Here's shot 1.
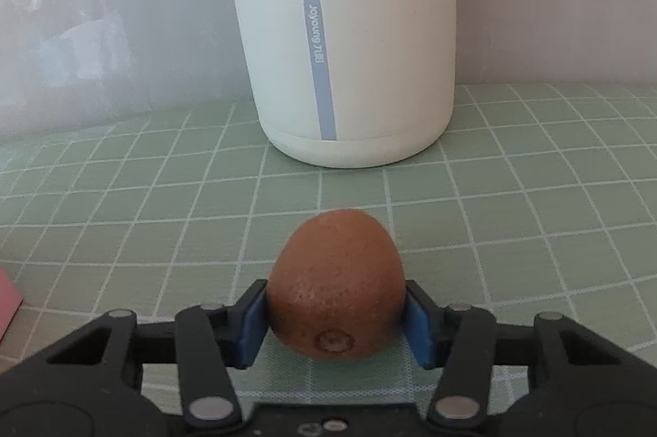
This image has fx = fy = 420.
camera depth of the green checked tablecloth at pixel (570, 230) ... 7 in
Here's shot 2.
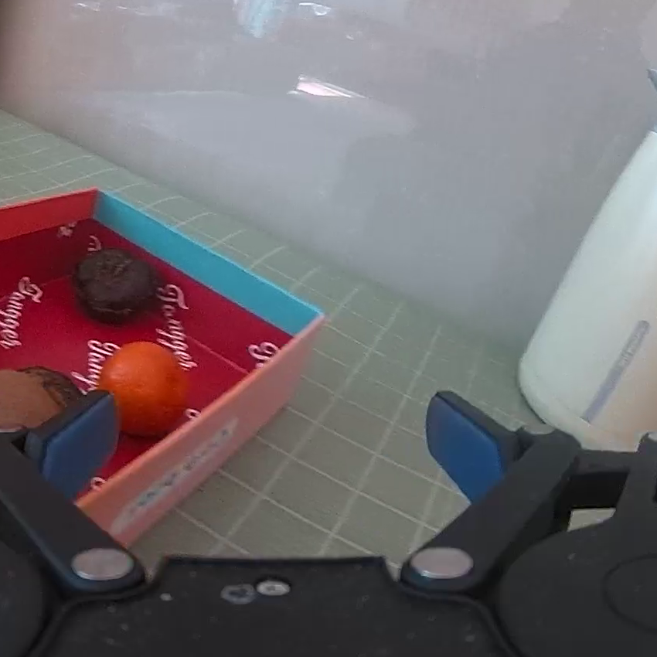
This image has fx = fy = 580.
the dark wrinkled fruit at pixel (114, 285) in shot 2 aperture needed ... 2 in
